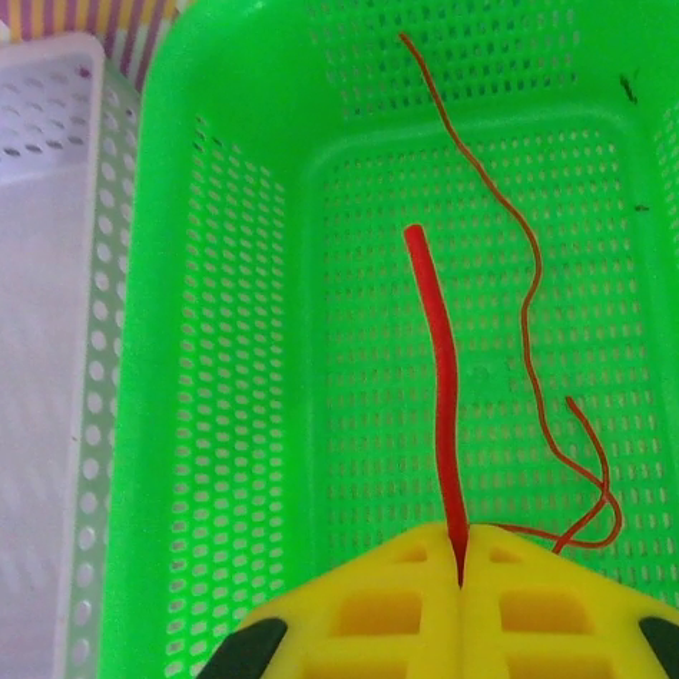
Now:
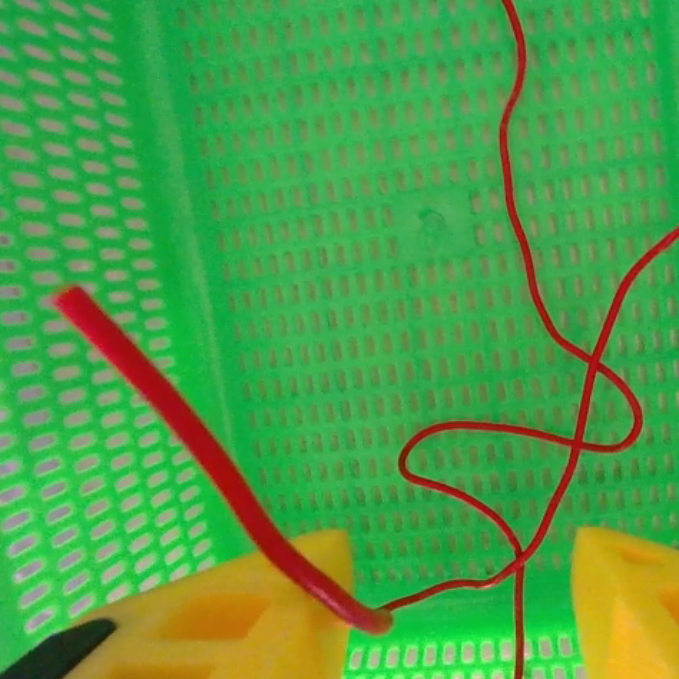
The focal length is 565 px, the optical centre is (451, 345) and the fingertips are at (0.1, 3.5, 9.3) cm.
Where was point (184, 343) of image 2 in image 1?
[291, 450]
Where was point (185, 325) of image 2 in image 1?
[294, 438]
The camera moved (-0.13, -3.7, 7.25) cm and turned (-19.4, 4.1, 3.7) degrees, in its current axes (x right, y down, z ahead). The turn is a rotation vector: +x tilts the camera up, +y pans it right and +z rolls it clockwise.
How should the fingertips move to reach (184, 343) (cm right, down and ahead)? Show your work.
Same point in image 1: (291, 450)
Lens distortion: small
Without the rotation = (291, 450) rotated by (19.4, -4.1, -3.7) degrees = (249, 269)
Disparity in y = 269 - 343 = -74 px
Pixels from centre = 269 - 345 = -76 px
Depth = (focal length * move down - pixels from centre * move ahead) / disparity = (565 * (-3.7) - (-76) * 7.25) / (-74) = (-2090.5 - (-551)) / (-74) = -1539.5 / (-74) = 20.8 cm
Right of the camera = (x - centre x) * depth / focal length = (184 - 451) * 20.8 / 565 = -9.8 cm
Down from the camera = (y - centre y) * depth / focal length = (343 - 345) * 20.8 / 565 = -0.1 cm
From the fingertips = (right, down, depth) - fingertips = (-9.8, -0.1, 20.8) - (0.1, 3.5, 9.3) = (-9.9, -3.6, 11.5) cm
Between the fingers? no
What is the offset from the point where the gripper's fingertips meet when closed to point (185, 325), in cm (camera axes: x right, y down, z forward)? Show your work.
Same point in image 1: (294, 438)
Lens distortion: small
Without the rotation = (294, 438) rotated by (19.4, -4.1, -3.7) degrees = (250, 256)
Disparity in y = 256 - 325 = -69 px
Pixels from centre = 256 - 345 = -89 px
Depth = (focal length * move down - pixels from centre * move ahead) / disparity = (565 * (-3.7) - (-89) * 7.25) / (-69) = (-2090.5 - (-645.25)) / (-69) = -1445.25 / (-69) = 20.9 cm
Right of the camera = (x - centre x) * depth / focal length = (185 - 451) * 20.9 / 565 = -9.8 cm
Down from the camera = (y - centre y) * depth / focal length = (325 - 345) * 20.9 / 565 = -0.7 cm
From the fingertips = (right, down, depth) - fingertips = (-9.8, -0.7, 20.9) - (0.1, 3.5, 9.3) = (-9.9, -4.2, 11.6) cm
Between the fingers? no
